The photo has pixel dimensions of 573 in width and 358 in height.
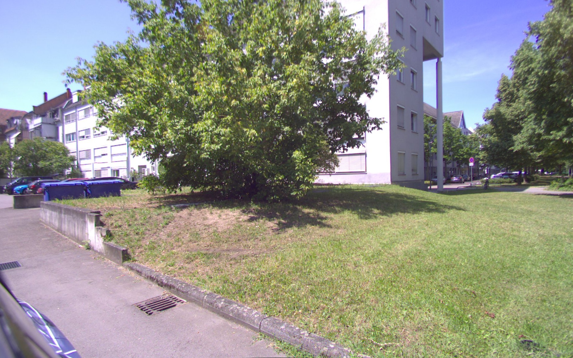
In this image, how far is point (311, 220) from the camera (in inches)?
257

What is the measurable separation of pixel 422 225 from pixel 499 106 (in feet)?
117

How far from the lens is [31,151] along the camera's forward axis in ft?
141

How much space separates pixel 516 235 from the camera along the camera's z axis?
5718 millimetres

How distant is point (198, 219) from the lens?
661 cm

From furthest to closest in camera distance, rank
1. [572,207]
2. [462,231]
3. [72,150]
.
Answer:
[72,150], [572,207], [462,231]

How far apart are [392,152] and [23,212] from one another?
19822 mm

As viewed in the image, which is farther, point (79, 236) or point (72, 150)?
point (72, 150)

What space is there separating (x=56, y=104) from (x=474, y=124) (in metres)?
73.8

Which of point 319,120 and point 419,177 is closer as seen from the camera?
point 319,120

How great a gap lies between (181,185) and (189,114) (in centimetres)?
303

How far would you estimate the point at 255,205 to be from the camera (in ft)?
24.8

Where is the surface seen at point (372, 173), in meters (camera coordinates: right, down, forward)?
(5.94, -0.27, 19.44)

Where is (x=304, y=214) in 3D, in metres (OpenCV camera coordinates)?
(0.52, 0.82, 6.90)

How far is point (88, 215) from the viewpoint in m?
6.36

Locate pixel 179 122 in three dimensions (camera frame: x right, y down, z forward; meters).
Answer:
(-2.86, -1.52, 8.33)

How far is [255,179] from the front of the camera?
10.1m

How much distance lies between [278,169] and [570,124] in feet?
49.4

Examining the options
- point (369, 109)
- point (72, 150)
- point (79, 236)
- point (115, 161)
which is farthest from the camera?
point (72, 150)

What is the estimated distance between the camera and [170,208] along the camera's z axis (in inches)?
282

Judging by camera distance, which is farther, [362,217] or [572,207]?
[572,207]

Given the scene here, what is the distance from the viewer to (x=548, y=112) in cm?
1607

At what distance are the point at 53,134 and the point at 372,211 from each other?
2396 inches
